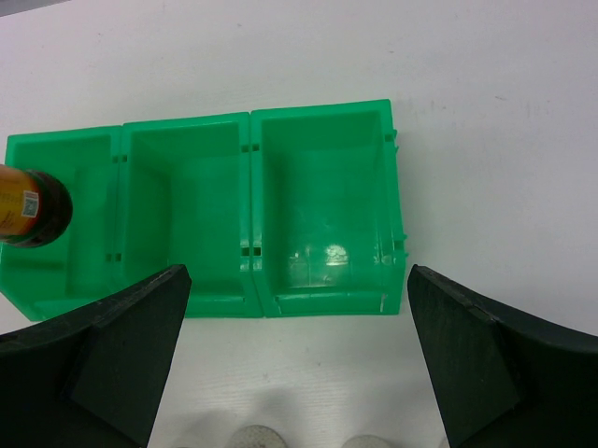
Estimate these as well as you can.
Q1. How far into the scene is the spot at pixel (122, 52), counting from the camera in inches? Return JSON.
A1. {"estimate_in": 17.5}

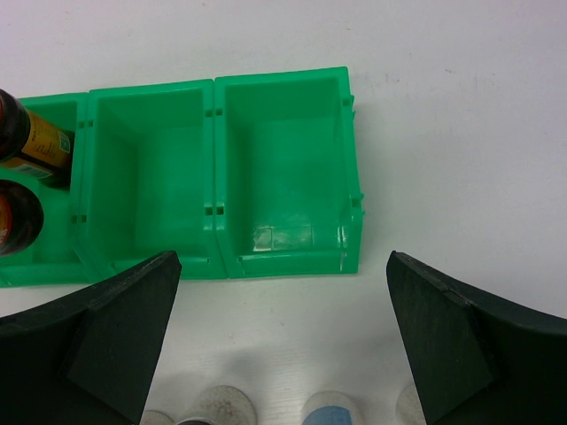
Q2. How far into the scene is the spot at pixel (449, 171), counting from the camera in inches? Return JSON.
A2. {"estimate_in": 14.0}

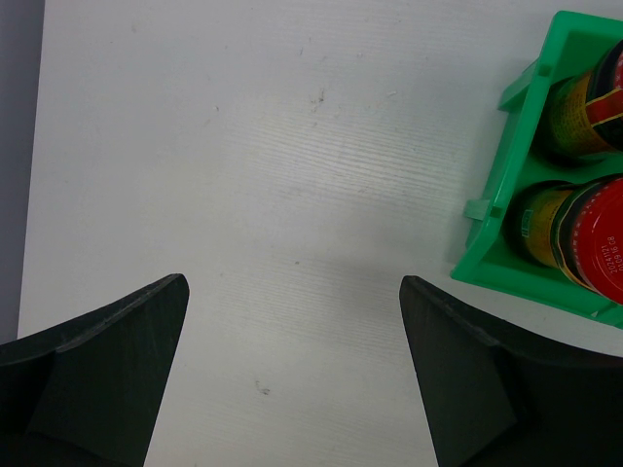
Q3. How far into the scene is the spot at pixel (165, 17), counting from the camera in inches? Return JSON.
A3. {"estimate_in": 13.7}

